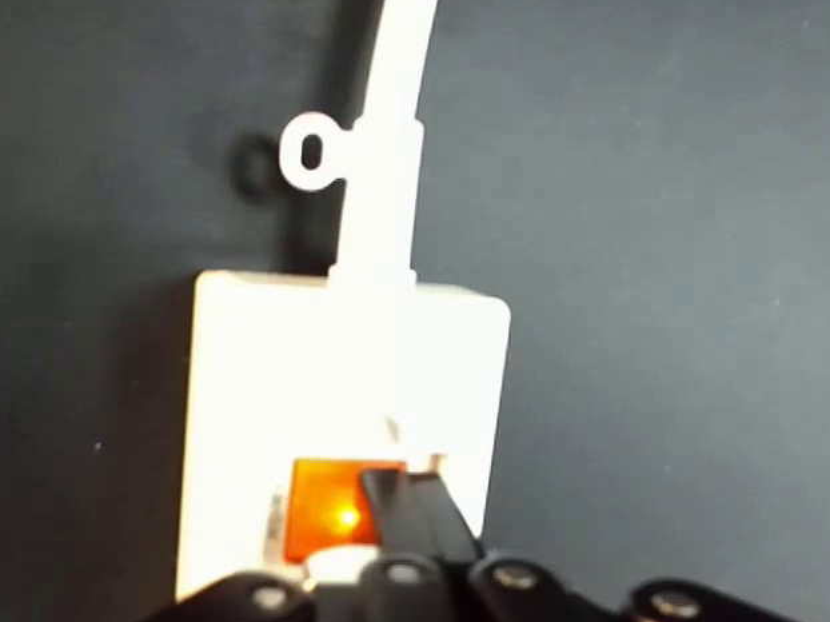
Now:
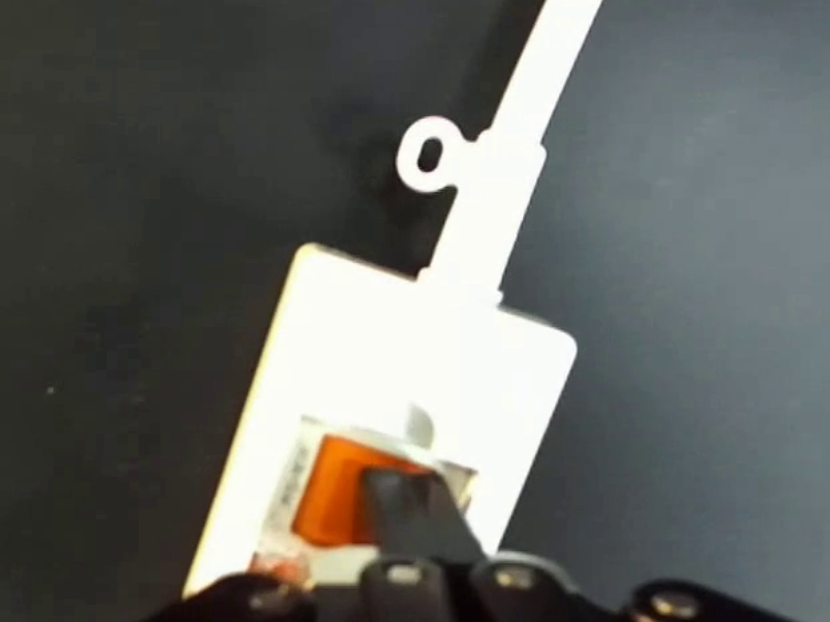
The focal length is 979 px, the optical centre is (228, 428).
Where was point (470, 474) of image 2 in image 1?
moved
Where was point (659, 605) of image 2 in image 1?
on the gripper
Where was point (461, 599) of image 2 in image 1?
on the gripper
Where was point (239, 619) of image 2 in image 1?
on the gripper
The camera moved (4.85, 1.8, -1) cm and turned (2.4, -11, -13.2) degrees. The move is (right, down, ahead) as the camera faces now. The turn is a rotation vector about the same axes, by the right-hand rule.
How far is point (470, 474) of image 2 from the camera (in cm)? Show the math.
Match in image 1: it moved, so can't triangulate
Estimated depth ≈ 18.0 cm
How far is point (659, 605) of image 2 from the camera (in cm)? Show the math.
Match in image 1: it moves with the camera, so can't triangulate
Estimated depth ≈ 12.1 cm
